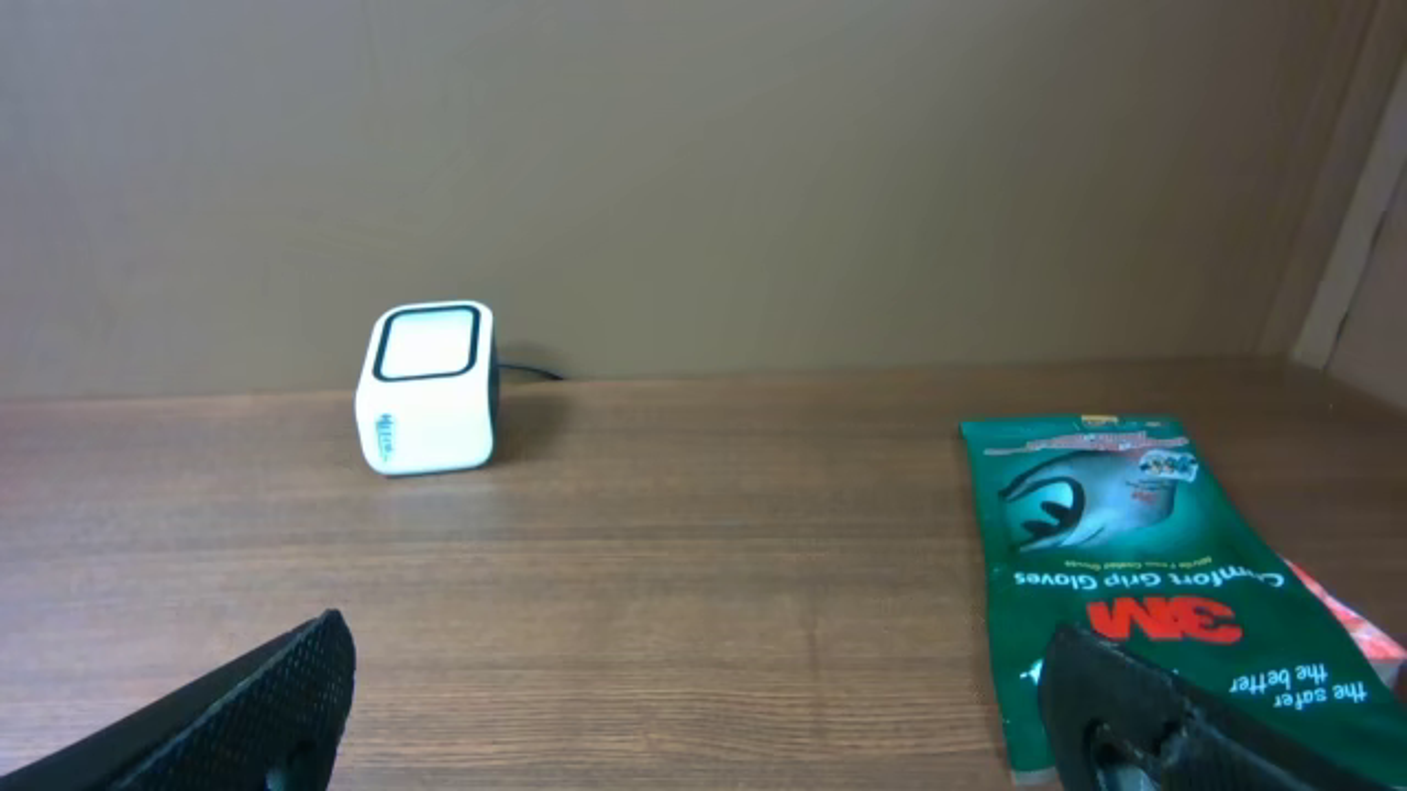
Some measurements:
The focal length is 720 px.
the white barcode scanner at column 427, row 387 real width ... 4 in
